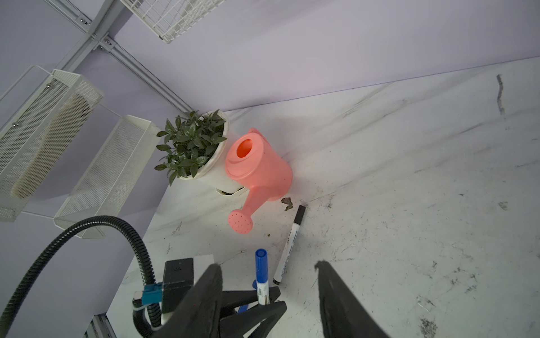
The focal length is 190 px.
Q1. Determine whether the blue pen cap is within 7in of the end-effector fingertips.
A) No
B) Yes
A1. B

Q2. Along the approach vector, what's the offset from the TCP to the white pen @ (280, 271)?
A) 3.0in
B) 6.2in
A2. B

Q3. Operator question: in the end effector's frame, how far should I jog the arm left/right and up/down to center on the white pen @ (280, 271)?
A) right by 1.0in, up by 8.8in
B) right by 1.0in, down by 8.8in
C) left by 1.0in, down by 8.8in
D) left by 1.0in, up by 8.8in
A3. B

